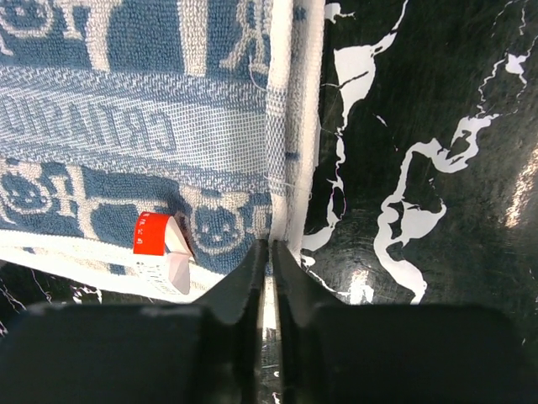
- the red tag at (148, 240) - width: 1.2 cm
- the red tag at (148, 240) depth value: 14.0 cm
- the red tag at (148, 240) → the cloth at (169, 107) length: 5.6 cm
